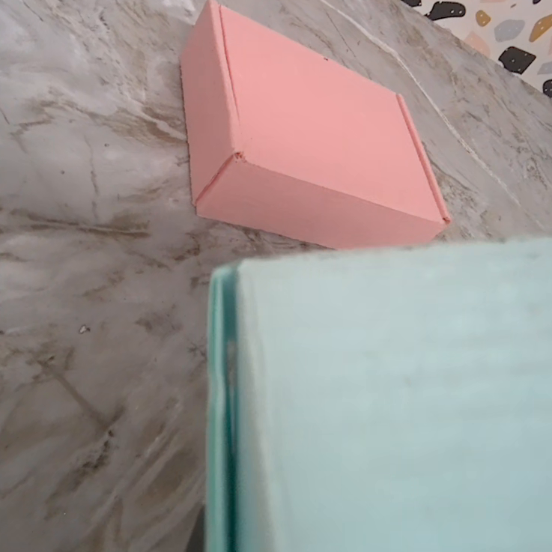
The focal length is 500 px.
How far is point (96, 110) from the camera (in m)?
0.25
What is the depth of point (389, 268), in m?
0.07
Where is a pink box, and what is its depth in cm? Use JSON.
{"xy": [308, 155], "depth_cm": 25.5}
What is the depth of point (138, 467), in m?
0.18
